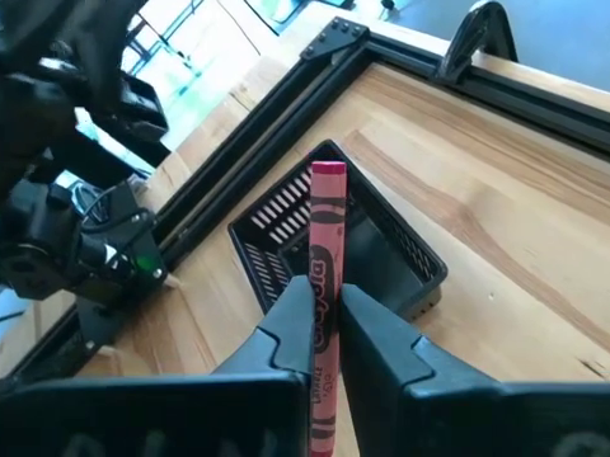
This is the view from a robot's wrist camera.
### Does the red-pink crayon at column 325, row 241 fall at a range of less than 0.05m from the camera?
Nope.

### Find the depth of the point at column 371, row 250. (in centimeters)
32.0cm.

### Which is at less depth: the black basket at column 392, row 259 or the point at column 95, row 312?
The black basket at column 392, row 259.

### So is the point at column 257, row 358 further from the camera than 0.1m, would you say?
Nope.

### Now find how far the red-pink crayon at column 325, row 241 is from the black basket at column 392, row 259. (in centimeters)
21.7cm.

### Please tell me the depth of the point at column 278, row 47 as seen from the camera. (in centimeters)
54.0cm.

